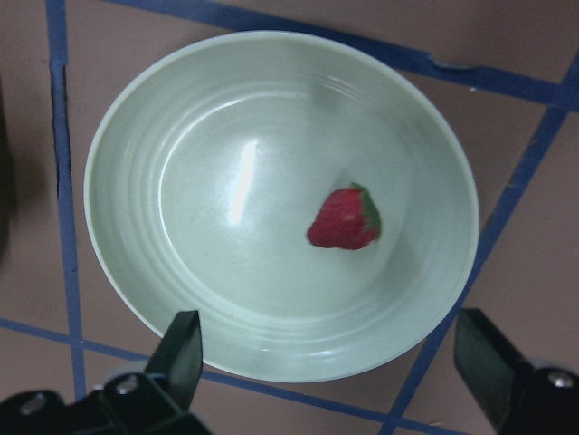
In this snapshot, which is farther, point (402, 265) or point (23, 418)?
point (402, 265)

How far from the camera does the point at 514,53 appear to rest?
189 mm

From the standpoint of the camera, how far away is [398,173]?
0.695 ft

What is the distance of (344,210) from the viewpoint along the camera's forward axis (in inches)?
8.76

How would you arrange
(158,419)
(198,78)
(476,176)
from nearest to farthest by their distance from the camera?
(158,419) → (198,78) → (476,176)

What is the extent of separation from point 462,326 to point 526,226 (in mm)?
117

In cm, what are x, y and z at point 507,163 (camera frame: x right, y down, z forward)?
(10.6, -2.6, 21.2)

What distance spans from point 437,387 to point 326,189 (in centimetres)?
16.6

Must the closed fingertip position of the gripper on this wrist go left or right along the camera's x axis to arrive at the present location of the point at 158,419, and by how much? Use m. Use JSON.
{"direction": "left", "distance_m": 0.038}

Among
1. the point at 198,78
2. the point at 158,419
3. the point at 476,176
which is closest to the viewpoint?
the point at 158,419

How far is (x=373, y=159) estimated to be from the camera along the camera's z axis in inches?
8.35

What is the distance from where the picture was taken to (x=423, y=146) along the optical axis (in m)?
0.196

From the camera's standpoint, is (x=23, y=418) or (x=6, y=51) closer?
(x=23, y=418)

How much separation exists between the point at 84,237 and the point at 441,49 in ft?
0.757

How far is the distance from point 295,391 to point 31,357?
208 millimetres

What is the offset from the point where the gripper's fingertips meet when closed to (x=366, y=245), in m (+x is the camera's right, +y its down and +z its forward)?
(0.027, -0.023, 0.075)

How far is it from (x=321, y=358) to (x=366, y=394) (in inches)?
2.39

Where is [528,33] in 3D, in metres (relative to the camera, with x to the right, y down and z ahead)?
(0.101, -0.079, 0.184)

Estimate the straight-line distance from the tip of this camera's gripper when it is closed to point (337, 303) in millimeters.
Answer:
99

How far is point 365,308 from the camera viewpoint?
25.2 cm

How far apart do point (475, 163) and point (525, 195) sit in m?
0.032

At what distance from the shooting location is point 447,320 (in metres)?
0.263

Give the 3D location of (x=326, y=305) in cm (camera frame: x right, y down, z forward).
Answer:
(1.8, 5.5, 25.9)

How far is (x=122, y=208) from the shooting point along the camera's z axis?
23.6 cm

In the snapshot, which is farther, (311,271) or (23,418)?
(311,271)

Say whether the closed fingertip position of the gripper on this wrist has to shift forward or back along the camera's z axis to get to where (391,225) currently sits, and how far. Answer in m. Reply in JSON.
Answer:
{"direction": "forward", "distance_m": 0.069}

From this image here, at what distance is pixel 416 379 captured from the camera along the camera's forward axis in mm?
288
